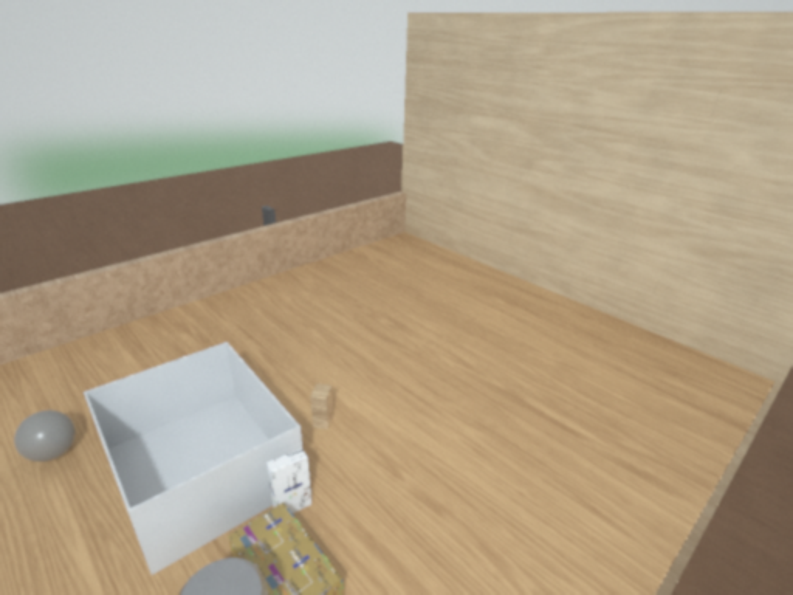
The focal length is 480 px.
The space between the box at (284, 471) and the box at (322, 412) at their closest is 116 millimetres.
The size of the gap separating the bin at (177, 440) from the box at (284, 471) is 8 millimetres.
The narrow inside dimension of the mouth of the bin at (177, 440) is 184 millimetres.
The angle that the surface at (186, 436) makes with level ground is 0 degrees.
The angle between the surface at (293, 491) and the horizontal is 90 degrees.
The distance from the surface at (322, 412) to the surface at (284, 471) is 153 millimetres.
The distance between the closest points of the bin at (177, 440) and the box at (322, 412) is 61 millimetres.
